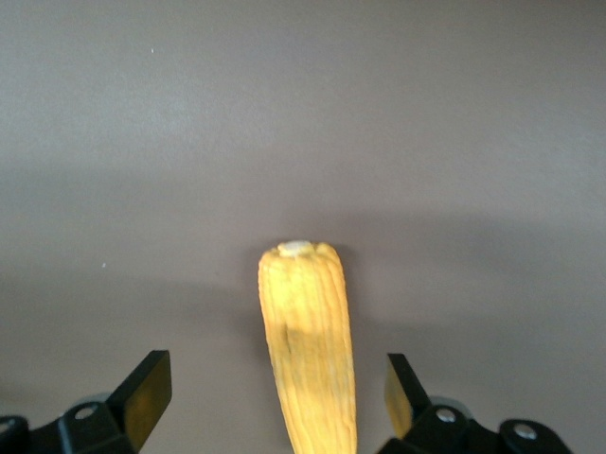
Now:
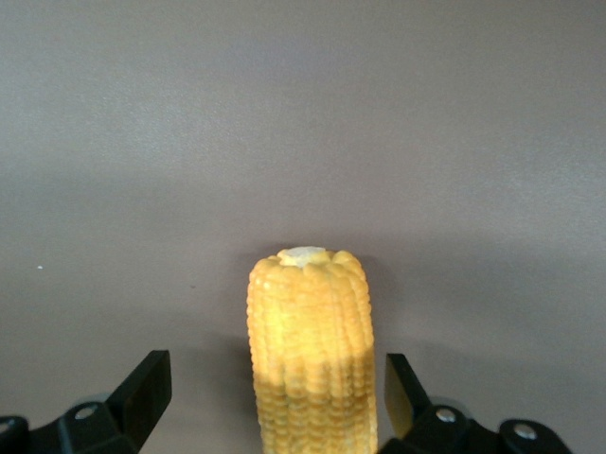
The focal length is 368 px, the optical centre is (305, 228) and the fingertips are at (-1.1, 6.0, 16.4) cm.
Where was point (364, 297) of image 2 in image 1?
[340, 280]
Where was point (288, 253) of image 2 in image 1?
[284, 246]
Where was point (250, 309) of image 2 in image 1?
[261, 291]
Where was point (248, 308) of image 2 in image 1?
[260, 293]
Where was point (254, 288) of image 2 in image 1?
[262, 275]
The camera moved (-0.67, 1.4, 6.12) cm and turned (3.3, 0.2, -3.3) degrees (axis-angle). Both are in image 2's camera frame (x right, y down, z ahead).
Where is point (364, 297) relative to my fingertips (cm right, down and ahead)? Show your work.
Match in image 1: (340, 280)
Lens distortion: small
Without the rotation = (340, 280) rotated by (-3.3, -0.2, 3.3) degrees = (335, 304)
Shift in x = 335 - 364 = -29 px
Pixels from centre = 335 - 305 = 30 px
Depth = (focal length · move right - pixels from centre · move ahead) / shift = (368 · (-0.67) - 30 · 6.12) / (-29) = (-246.56 - 183.6) / (-29) = -430.16 / (-29) = 14.8 cm
Right of the camera = (x - centre x) · depth / focal length = (364 - 305) · 14.8 / 368 = 2.4 cm
Down from the camera = (y - centre y) · depth / focal length = (297 - 228) · 14.8 / 368 = 2.8 cm
Offset = (right, down, depth) - fingertips = (2.4, 2.8, 14.8) - (-1.1, 6.0, 16.4) = (3.5, -3.2, -1.6) cm
Would the fingertips close on that exact spot? no
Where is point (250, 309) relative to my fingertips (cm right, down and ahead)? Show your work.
Match in image 1: (261, 291)
Lens distortion: small
Without the rotation = (261, 291) rotated by (-3.3, -0.2, 3.3) degrees = (255, 310)
Shift in x = 255 - 250 = 5 px, too small to triangulate
Estimated depth ≈ 14.7 cm
Right of the camera = (x - centre x) · depth / focal length = (250 - 305) · 14.7 / 368 = -2.2 cm
Down from the camera = (y - centre y) · depth / focal length = (309 - 228) · 14.7 / 368 = 3.2 cm
Offset = (right, down, depth) - fingertips = (-2.2, 3.2, 14.7) - (-1.1, 6.0, 16.4) = (-1.1, -2.8, -1.7) cm
Would the fingertips close on that exact spot? no
